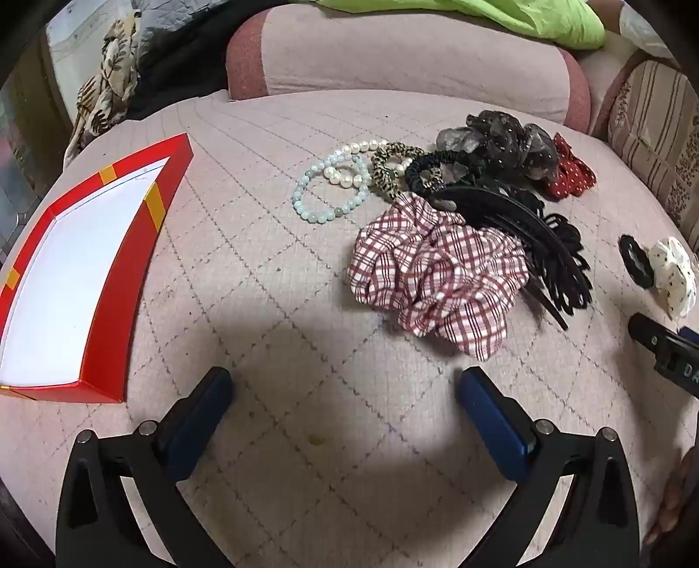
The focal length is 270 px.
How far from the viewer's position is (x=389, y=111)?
10.68 inches

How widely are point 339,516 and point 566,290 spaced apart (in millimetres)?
144

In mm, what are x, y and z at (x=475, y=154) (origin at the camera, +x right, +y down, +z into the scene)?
(97, -104, 167)

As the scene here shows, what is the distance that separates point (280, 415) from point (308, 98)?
1.339 ft

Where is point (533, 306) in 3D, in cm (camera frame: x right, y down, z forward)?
(10.5, 0.8, 12.5)

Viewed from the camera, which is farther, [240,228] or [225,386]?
[240,228]

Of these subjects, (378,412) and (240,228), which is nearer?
(378,412)

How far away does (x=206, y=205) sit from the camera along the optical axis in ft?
0.59

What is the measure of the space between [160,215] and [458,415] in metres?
0.23

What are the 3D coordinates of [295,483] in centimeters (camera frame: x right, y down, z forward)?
(-2.0, 7.3, 8.3)

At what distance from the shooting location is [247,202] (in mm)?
177

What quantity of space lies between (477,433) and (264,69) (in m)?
0.57

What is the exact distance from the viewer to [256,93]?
0.39 metres

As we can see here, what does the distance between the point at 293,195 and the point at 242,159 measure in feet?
0.30

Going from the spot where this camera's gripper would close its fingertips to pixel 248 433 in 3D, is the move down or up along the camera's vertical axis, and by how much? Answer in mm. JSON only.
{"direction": "down", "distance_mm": 23}

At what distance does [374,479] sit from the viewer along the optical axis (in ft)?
0.27

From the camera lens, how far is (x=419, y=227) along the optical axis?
119mm

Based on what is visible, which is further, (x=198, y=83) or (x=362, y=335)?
(x=198, y=83)

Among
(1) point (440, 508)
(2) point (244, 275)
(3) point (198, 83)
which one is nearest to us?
(1) point (440, 508)

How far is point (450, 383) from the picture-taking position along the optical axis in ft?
0.34

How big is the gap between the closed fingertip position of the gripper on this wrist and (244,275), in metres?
0.07

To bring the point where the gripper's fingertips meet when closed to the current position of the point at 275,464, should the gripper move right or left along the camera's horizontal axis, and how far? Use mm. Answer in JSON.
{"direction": "left", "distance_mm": 28}

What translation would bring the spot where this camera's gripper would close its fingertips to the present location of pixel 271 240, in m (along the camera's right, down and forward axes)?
(-0.044, -0.066, 0.024)

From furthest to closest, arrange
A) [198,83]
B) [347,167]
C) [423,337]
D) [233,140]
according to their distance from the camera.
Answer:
[198,83], [233,140], [347,167], [423,337]

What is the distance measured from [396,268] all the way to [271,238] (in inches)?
3.32

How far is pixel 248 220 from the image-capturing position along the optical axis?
166mm

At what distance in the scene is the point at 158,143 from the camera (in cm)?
19.6
